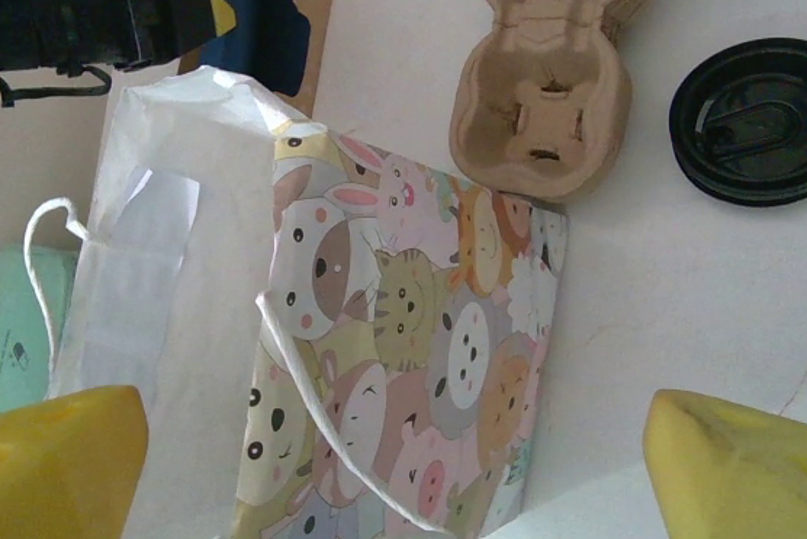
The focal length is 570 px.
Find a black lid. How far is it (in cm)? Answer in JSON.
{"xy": [761, 119], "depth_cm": 31.7}
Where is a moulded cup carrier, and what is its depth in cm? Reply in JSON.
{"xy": [550, 37], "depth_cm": 34.7}
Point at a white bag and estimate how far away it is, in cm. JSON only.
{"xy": [166, 254], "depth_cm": 28.5}
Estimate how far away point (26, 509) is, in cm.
6.6
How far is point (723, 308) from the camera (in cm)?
33.6
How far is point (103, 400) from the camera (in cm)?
8.3
